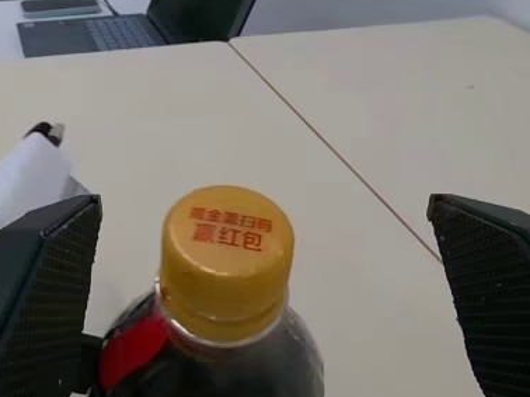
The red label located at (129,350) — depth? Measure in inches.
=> It's about 5.3 inches away.
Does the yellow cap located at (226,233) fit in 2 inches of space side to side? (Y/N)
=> Y.
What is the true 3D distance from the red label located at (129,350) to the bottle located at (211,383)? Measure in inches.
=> ~0.9 inches
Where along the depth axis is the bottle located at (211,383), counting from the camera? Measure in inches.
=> The depth is 5.0 inches.
